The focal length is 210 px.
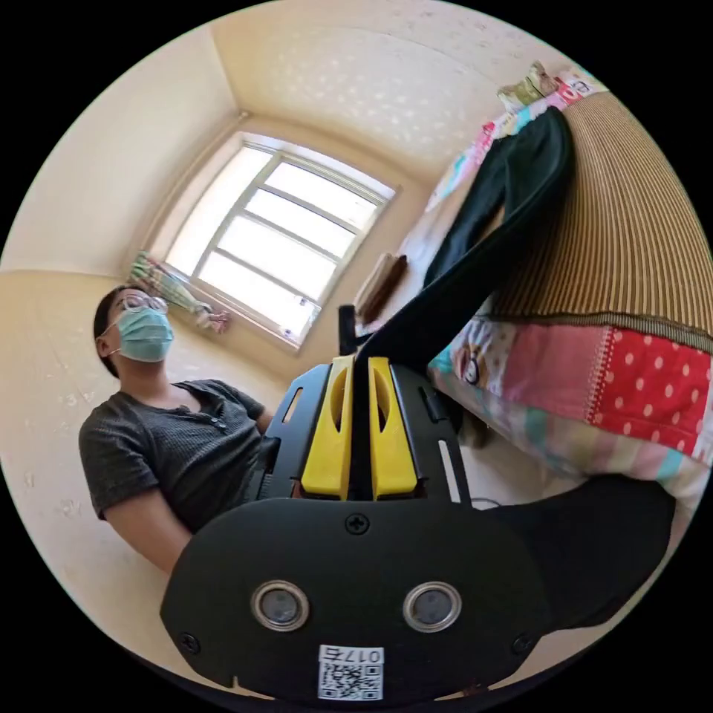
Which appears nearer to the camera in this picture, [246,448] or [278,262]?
[246,448]

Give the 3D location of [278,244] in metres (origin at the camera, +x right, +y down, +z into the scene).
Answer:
(-0.916, -1.405, 2.123)

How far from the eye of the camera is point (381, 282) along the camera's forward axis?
3.813ft

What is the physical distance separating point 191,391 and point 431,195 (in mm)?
2878

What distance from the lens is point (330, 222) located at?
2.133 meters

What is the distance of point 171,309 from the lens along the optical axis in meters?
1.801

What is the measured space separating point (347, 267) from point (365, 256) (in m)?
0.220

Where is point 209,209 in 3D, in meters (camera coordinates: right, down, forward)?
(-1.957, -2.077, 1.915)

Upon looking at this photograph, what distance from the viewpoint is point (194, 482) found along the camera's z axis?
0.902 ft

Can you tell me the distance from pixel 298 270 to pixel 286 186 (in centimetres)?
119.0

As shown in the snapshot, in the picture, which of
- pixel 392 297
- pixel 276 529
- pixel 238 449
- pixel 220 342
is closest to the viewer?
pixel 276 529

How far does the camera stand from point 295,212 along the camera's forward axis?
81.16 inches

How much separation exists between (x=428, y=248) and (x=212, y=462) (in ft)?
3.992

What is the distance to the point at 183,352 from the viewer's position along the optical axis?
4.515 feet

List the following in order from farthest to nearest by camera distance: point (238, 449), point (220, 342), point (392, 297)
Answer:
point (220, 342) > point (392, 297) > point (238, 449)

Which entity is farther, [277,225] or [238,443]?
[277,225]

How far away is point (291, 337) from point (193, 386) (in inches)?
72.57

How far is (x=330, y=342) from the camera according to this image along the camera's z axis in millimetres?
2245

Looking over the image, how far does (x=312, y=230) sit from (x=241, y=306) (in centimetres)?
121.6

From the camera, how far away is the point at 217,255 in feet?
6.794

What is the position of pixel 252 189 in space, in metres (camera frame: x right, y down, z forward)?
(-1.322, -2.235, 1.922)

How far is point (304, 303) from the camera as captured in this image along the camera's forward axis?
226.4cm

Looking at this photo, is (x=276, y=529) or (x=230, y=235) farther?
(x=230, y=235)
